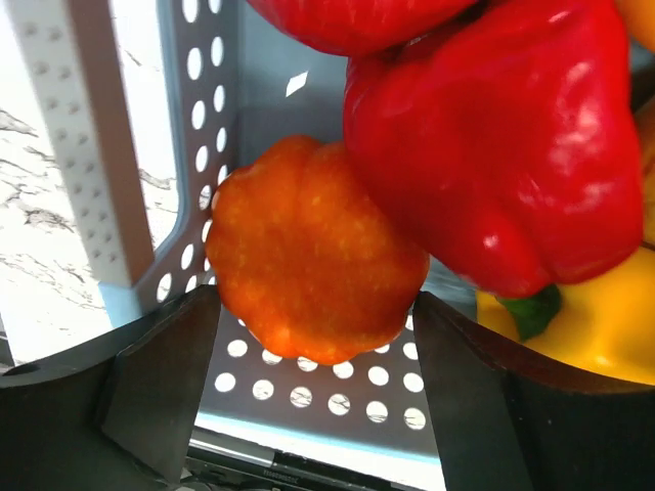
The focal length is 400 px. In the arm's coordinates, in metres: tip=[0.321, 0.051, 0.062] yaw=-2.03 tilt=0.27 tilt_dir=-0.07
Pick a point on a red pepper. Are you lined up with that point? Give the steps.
Red pepper: pixel (492, 140)
Where the gripper would land: (313, 300)
Gap right in the image ≈ 0.044 m
Gap up in the image ≈ 0.072 m
Image right, in the arm's axes = (cos(yaw), sin(yaw)) = (cos(-2.03), sin(-2.03)) = (-0.443, -0.896)
Image up, in the arm's axes = (-sin(yaw), cos(yaw)) = (0.896, -0.443)
Move = gap right · image right + gap up · image up = 0.044 · (-0.443, -0.896) + 0.072 · (0.896, -0.443) = (0.045, -0.071) m
New position = tip + move = (0.321, 0.051) + (0.045, -0.071) = (0.366, -0.020) m
Length of the move = √(0.045² + (-0.071)²) = 0.084 m
Lined up (within 0.02 m)? 0.084 ≥ 0.02, so no
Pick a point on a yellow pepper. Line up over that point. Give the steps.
Yellow pepper: pixel (601, 332)
Where the gripper would land: (313, 300)
Gap right in the image ≈ 0.091 m
Gap up in the image ≈ 0.012 m (measured in the arm's xy plane; from this camera angle, the point appears below the landing spot)
Image right, in the arm's axes = (cos(yaw), sin(yaw)) = (cos(-2.03), sin(-2.03)) = (-0.443, -0.896)
Image up, in the arm's axes = (-sin(yaw), cos(yaw)) = (0.896, -0.443)
Move = gap right · image right + gap up · image up = 0.091 · (-0.443, -0.896) + 0.012 · (0.896, -0.443) = (-0.030, -0.087) m
New position = tip + move = (0.321, 0.051) + (-0.030, -0.087) = (0.291, -0.036) m
Length of the move = √((-0.030)² + (-0.087)²) = 0.092 m
Already lined up (within 0.02 m)? 0.092 ≥ 0.02, so no
